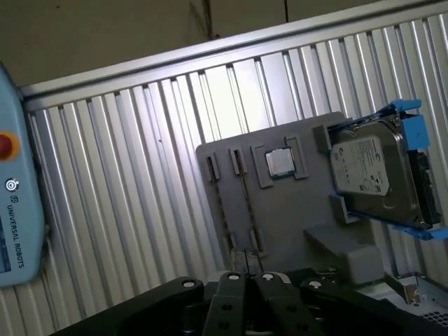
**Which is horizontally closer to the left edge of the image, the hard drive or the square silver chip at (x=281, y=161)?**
The square silver chip

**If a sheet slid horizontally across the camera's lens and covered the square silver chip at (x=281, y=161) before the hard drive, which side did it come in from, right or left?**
Left

